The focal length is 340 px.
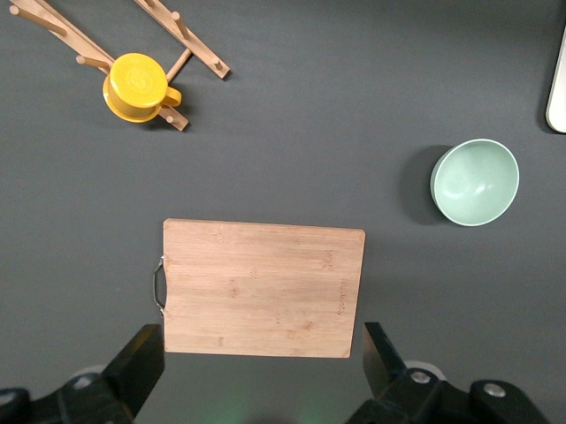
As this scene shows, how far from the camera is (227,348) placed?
60.3cm

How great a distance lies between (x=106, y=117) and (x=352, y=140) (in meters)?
0.384

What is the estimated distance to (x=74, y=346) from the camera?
59.9 cm

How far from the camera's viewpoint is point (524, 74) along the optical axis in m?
0.542

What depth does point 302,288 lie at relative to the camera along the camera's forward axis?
58.5 cm

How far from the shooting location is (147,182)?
1.793 feet

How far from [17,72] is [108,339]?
449 millimetres

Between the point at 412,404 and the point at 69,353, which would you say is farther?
the point at 69,353

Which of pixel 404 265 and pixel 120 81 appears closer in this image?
pixel 120 81

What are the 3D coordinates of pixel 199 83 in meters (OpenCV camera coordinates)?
(-0.131, -0.202, 0.519)

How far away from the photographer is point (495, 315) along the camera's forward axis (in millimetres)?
630

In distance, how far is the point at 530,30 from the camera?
1.735 ft

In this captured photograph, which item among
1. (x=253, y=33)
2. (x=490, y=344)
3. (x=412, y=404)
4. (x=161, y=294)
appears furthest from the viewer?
(x=490, y=344)

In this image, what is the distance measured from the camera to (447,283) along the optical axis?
0.611m

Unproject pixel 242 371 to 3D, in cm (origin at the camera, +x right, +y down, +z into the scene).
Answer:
(-7.9, 28.6, 62.7)

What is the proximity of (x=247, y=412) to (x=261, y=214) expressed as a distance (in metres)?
0.385

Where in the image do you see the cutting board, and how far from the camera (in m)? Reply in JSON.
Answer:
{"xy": [261, 287], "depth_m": 0.581}

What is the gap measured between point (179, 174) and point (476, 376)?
66.6 cm
